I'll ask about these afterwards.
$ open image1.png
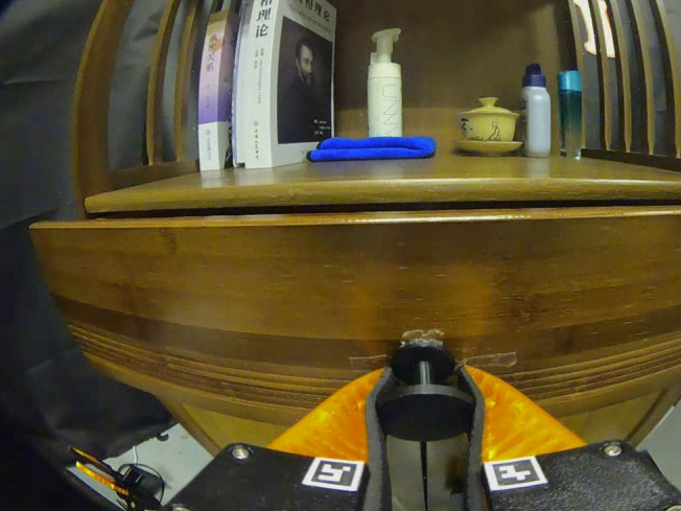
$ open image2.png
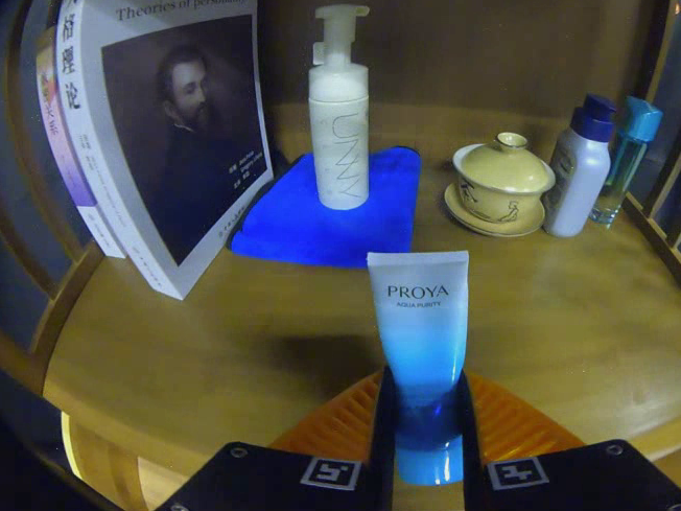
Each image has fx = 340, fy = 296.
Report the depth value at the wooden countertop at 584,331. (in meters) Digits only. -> 0.180
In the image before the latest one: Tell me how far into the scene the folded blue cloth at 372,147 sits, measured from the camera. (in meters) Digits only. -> 0.363
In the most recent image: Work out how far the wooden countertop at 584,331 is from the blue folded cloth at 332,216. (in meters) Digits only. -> 0.206
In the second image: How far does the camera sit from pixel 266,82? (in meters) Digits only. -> 0.296
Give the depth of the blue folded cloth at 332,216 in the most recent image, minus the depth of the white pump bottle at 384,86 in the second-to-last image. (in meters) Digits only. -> -0.109
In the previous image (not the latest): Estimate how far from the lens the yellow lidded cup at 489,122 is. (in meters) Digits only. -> 0.341
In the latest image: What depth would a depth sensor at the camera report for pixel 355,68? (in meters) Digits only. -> 0.198
